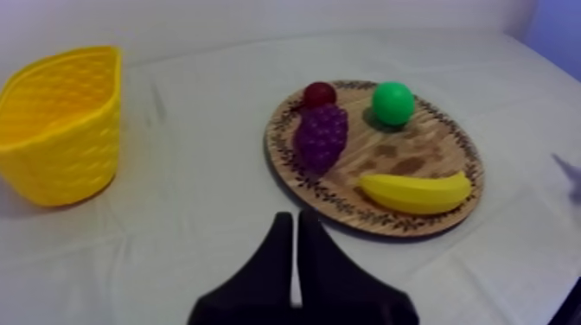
**Question:** how far away is the spot at [404, 208] from the camera in this shot
Reply in plain English.
**Answer:** Around 0.375 metres.

**Question:** How far does the spot at [471, 156] sit from the spot at [404, 208]? Reply in plain English.
**Answer:** Approximately 0.182 metres.

**Question:** Report the point-to-point distance between the spot at [456, 265] and the spot at [138, 203]. Reply in plain English.
**Answer:** Just about 0.386 metres.

**Question:** In this picture, how far from the camera is the spot at [303, 110]? Reply in plain English.
**Answer:** It's 0.521 metres away.

**Question:** Are the camera and the spot at [456, 265] separated by more than 0.23 metres?
**Answer:** yes

**Question:** Determine the distance from the spot at [303, 110] to the spot at [357, 187]. Reply in plain English.
**Answer:** Best guess: 0.164 metres.

**Question:** Report the depth value at the spot at [369, 59]. Reply in plain English.
**Answer:** I'd say 0.736 metres.

**Question:** The spot at [138, 203] closer than the spot at [471, 156]?
**Answer:** yes

